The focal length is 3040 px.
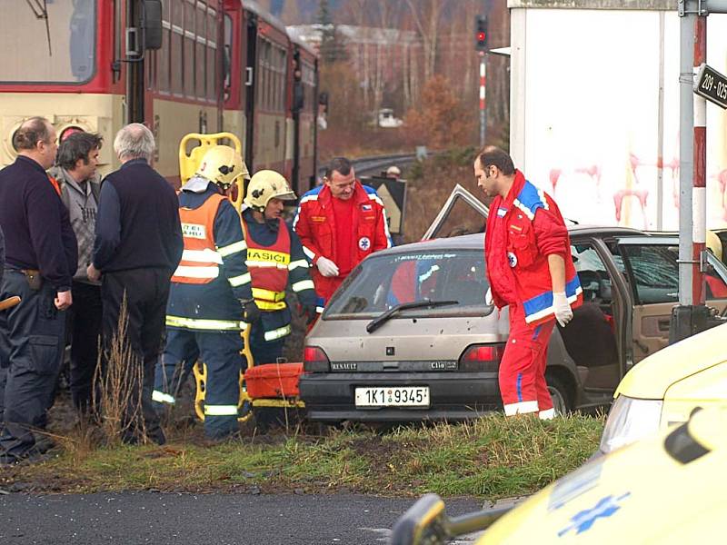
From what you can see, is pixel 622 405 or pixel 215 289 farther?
pixel 215 289

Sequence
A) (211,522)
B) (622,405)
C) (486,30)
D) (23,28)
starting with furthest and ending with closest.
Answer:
(486,30) > (23,28) > (211,522) > (622,405)

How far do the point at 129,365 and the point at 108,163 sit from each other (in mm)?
6625

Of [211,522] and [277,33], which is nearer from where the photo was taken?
[211,522]

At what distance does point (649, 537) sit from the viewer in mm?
4672

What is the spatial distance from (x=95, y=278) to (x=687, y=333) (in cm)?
345

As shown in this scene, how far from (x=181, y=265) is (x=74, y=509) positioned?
4.27m

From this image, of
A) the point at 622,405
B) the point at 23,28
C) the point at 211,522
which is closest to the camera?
the point at 622,405

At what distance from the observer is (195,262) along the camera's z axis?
59.0 feet

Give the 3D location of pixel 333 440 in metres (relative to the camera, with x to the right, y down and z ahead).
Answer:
(-0.16, 0.90, 16.23)

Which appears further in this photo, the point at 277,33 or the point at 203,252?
the point at 277,33

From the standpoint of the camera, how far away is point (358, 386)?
57.0 feet

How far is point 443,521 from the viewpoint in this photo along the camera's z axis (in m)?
5.60

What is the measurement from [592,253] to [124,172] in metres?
3.10

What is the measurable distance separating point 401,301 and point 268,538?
5330 mm

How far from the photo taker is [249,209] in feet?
64.0

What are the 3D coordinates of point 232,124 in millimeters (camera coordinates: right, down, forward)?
(-1599, -1798, 37031)

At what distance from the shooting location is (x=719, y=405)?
837 cm

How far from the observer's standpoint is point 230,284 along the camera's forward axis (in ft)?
58.0

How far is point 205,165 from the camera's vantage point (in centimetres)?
1812

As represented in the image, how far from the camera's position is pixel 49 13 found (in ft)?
77.6

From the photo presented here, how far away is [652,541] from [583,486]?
35.9 inches

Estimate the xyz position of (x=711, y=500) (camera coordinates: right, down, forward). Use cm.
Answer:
(54, 36, 475)
